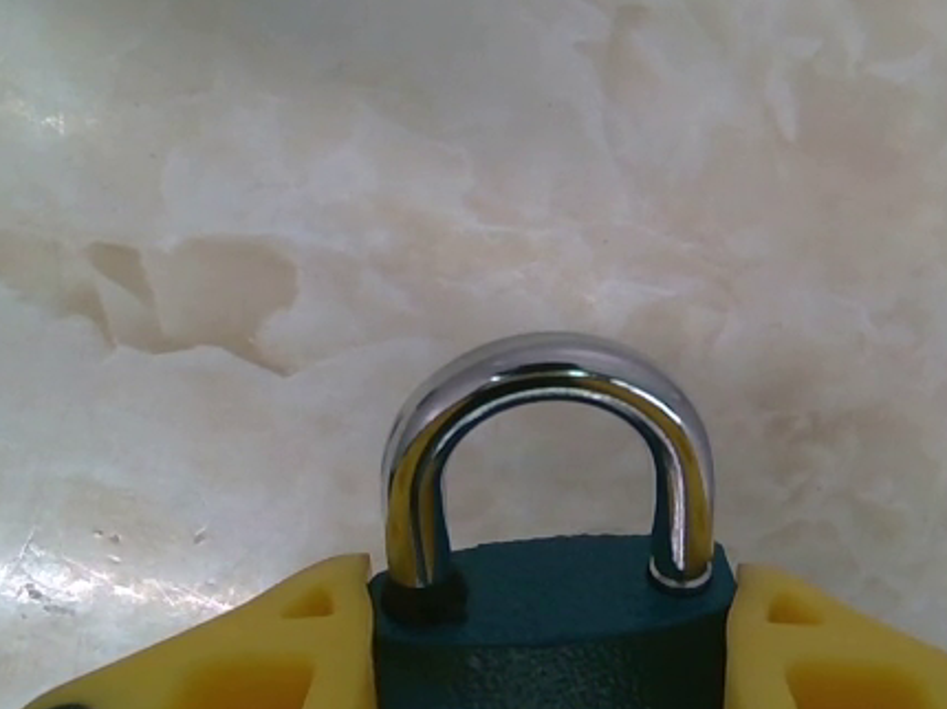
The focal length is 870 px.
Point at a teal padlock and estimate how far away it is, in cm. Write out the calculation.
Position in the image: (549, 670)
Endpoints: (373, 579), (732, 579)
Span in pixels = 732 − 373 = 359 px
Actual span ≈ 3.6 cm
Depth = focal length × actual span ÷ span in pixels = 870 × 3.6 ÷ 359 = 8.7 cm
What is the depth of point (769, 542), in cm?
24.8
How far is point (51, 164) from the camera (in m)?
0.162
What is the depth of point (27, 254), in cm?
16.3
